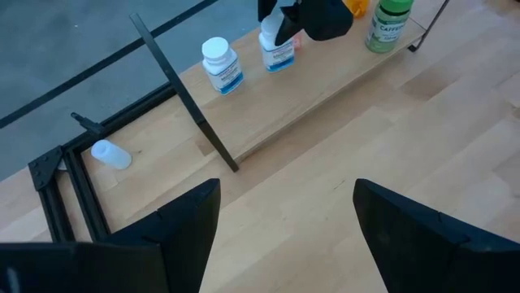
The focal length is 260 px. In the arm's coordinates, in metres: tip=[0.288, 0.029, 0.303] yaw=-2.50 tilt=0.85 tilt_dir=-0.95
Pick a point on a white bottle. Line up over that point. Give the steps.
White bottle: at (106, 150)
Going straight down, the gripper lands at: (266, 265)
Error right in the image ≈ -0.255 m
Error up in the image ≈ 0.162 m
Image right, in the arm's axes = (cos(yaw), sin(yaw)) = (cos(-2.50), sin(-2.50)) = (-0.801, -0.598)
Image up, in the arm's axes = (-sin(yaw), cos(yaw)) = (0.598, -0.801)
Move = error right · image right + error up · image up = -0.255 · (-0.801, -0.598) + 0.162 · (0.598, -0.801) = (0.301, 0.023) m
Goal = tip + move = (0.288, 0.029) + (0.301, 0.023) = (0.589, 0.052) m
Length of the move = √(0.301² + 0.023²) = 0.302 m
Lined up already (within 0.02 m)? 0.302 ≥ 0.02, so no
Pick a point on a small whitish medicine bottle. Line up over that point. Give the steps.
Small whitish medicine bottle: at (221, 63)
Going straight down, the gripper lands at: (266, 265)
Error right in the image ≈ -0.066 m
Error up in the image ≈ 0.255 m
Image right, in the arm's axes = (cos(yaw), sin(yaw)) = (cos(-2.50), sin(-2.50)) = (-0.801, -0.598)
Image up, in the arm's axes = (-sin(yaw), cos(yaw)) = (0.598, -0.801)
Move = error right · image right + error up · image up = -0.066 · (-0.801, -0.598) + 0.255 · (0.598, -0.801) = (0.205, -0.165) m
Goal = tip + move = (0.288, 0.029) + (0.205, -0.165) = (0.493, -0.136) m
Length of the move = √(0.205² + (-0.165)²) = 0.263 m
Lined up already (within 0.02 m)? 0.263 ≥ 0.02, so no
